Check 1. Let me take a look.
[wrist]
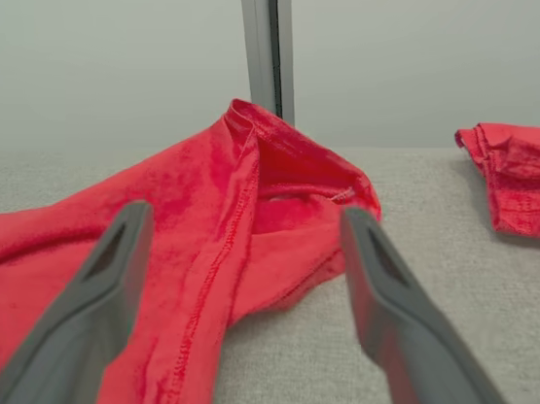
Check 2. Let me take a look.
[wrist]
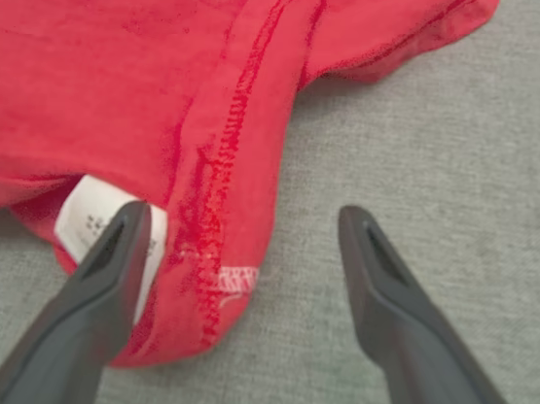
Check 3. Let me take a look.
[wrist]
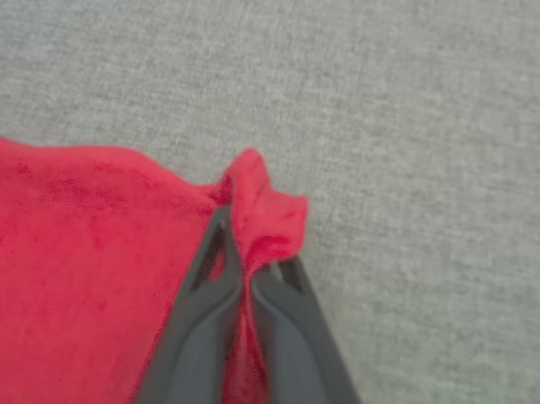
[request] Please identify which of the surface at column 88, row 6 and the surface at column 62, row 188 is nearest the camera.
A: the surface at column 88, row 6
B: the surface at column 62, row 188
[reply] B
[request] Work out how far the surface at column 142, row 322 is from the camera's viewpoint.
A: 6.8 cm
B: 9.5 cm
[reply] B
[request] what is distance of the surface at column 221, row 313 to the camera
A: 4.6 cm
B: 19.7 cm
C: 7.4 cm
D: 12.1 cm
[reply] C
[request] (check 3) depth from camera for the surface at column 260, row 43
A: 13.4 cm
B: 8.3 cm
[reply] A
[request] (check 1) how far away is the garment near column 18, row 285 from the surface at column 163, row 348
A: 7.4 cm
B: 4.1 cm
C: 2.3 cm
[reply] A
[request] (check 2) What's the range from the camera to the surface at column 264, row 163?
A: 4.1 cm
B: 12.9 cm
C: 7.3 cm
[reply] B
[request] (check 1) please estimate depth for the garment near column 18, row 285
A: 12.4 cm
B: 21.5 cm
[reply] B
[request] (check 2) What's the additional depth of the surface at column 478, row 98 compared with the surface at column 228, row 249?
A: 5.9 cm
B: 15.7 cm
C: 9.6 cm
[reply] A
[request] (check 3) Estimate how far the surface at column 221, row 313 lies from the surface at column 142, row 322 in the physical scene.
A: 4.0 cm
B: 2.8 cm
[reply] B
